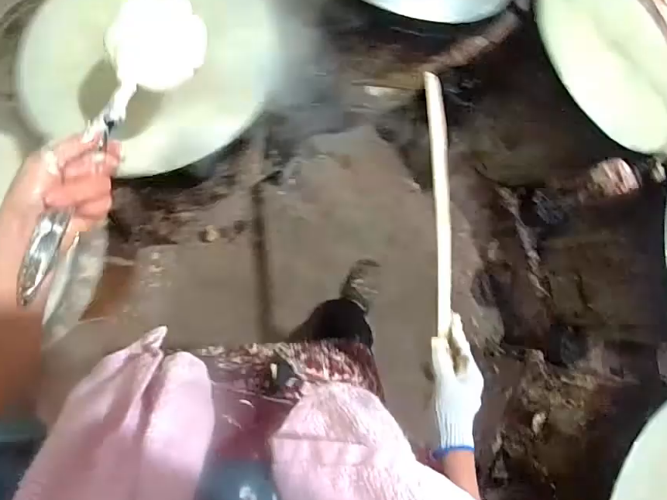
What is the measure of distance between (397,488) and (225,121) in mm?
513

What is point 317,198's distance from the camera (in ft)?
4.612

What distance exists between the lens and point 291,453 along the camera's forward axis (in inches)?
9.62

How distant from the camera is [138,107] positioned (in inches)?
22.03

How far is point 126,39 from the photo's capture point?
15.76 inches

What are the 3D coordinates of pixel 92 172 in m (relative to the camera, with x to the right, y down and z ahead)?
(-0.174, -0.059, 0.315)

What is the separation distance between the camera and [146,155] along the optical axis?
22.62 inches

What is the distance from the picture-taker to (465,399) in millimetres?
549

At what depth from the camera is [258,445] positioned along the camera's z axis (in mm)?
276

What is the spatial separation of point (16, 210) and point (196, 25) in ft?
0.853

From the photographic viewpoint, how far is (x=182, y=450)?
222 mm

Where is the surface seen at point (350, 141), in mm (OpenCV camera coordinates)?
(57, -324, 1408)

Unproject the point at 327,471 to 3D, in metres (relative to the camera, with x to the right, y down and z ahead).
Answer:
(0.001, 0.115, 0.230)

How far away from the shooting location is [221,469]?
0.245m
